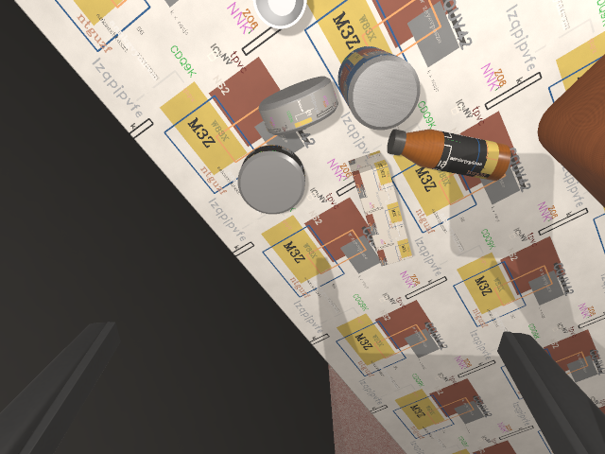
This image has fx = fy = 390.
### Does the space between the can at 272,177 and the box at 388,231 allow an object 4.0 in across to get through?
nope

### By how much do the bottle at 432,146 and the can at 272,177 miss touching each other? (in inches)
4.2 in

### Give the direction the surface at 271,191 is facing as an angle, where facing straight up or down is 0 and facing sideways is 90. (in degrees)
0°

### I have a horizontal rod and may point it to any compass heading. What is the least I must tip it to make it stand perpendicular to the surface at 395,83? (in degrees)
90°

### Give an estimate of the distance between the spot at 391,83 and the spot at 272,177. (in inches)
7.5 in

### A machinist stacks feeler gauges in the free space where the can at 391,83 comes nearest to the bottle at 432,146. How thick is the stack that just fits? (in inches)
1.3 in

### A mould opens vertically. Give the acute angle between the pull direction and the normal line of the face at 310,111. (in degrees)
18°

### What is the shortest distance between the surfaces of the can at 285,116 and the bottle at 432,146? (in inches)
3.1 in

